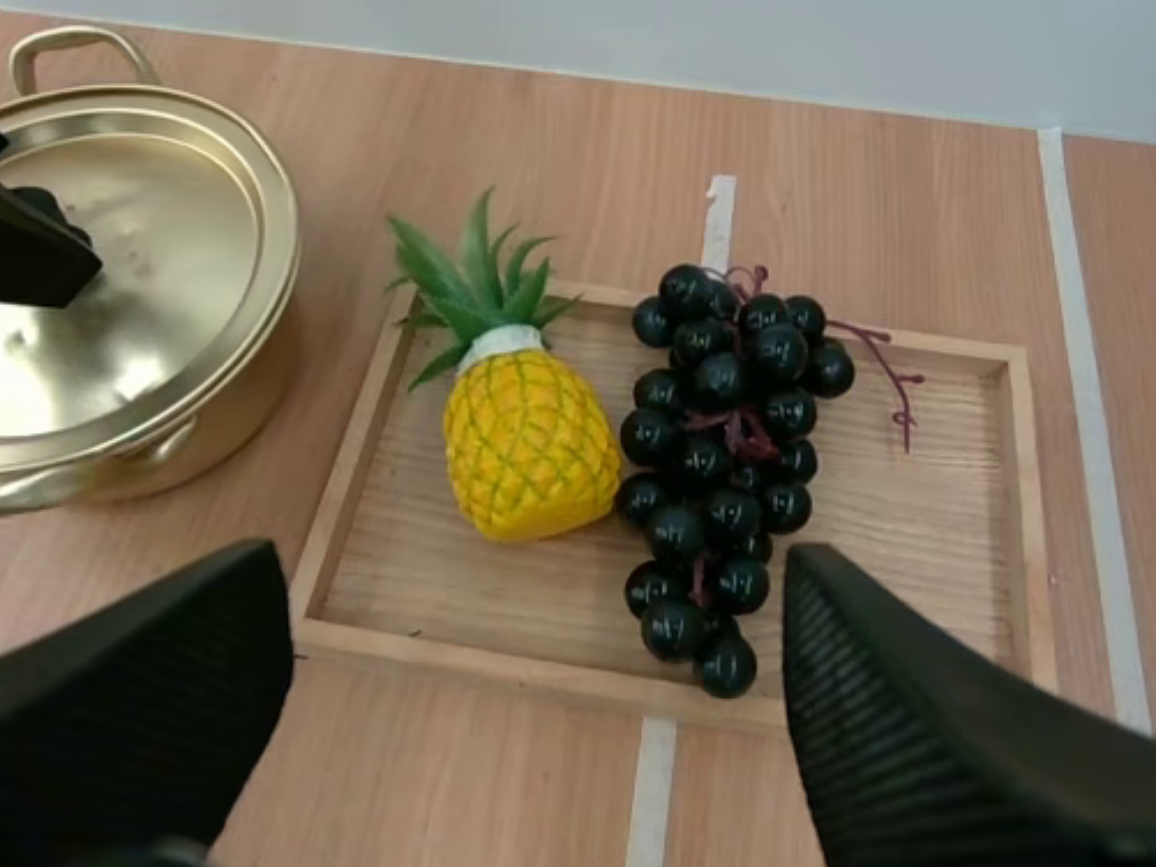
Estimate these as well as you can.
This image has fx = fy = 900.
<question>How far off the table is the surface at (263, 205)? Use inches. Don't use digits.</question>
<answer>Three inches.</answer>
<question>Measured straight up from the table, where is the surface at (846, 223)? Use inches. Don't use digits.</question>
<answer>Zero inches.</answer>
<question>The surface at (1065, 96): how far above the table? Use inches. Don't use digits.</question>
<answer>One inch.</answer>
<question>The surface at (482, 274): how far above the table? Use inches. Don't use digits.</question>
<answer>Two inches.</answer>
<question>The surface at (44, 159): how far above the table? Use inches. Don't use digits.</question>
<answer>Three inches.</answer>
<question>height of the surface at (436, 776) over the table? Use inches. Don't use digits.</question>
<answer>Zero inches.</answer>
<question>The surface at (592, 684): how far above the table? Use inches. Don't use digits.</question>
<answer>One inch.</answer>
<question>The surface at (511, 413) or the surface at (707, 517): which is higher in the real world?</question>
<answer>The surface at (511, 413).</answer>
